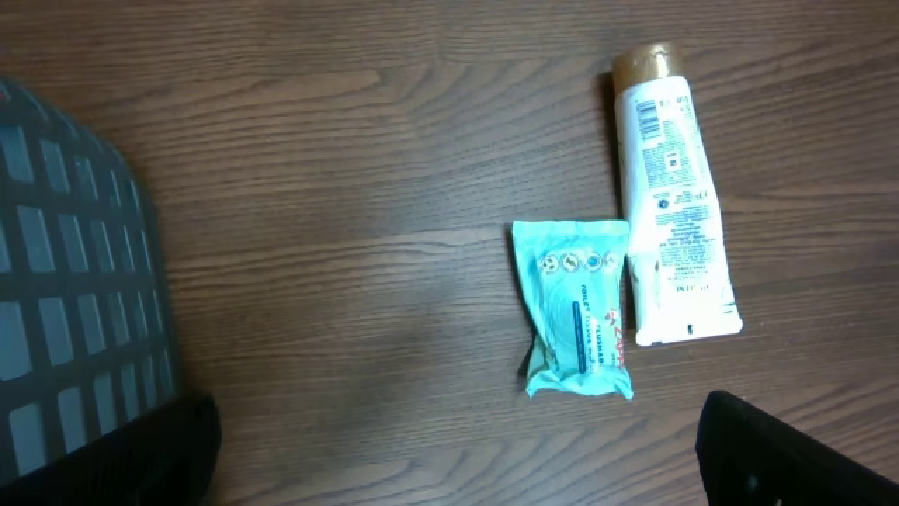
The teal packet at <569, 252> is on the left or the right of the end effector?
Right

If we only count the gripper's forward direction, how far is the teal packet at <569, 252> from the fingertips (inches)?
8.7in

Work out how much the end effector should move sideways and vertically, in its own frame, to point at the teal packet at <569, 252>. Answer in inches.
3.3in to the right, 2.7in down

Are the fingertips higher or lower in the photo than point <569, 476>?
Higher

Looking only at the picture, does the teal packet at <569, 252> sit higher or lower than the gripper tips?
Higher

